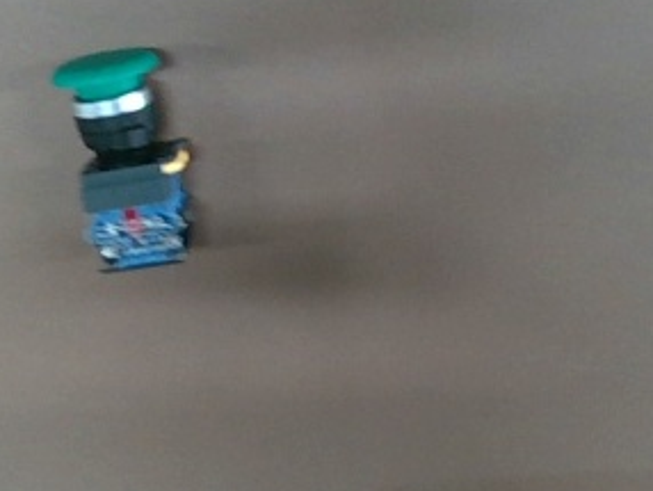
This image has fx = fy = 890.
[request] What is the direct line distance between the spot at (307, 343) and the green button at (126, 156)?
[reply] 0.110 m.
